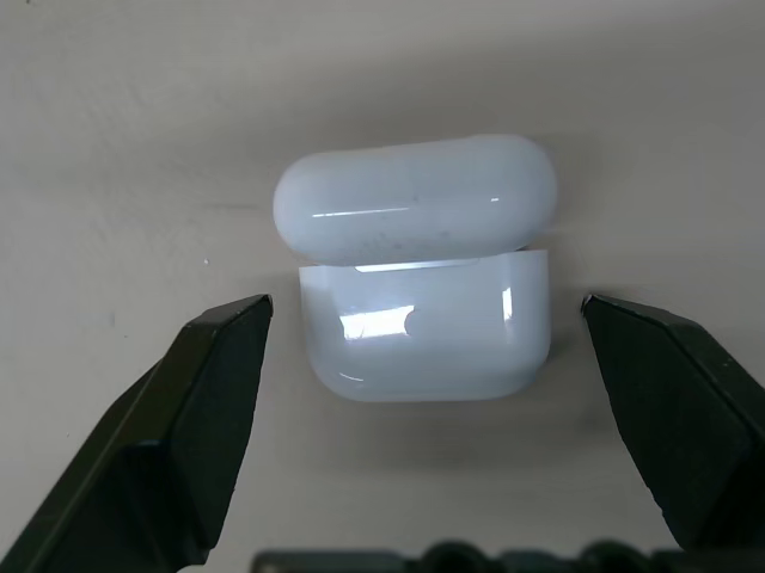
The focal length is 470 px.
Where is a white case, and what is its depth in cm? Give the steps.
Pixel: (421, 269)
Edge pixels: (414, 145), (419, 400)
Apparent size = sqrt((419 - 414)^2 + (400 - 145)^2) = 255 px
Physical size ≈ 4.8 cm
Depth = focal length * physical size / apparent size = 470 * 4.8 / 255 = 8.8 cm
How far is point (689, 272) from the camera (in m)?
0.098
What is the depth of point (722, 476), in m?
0.062
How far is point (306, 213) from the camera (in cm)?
8.1
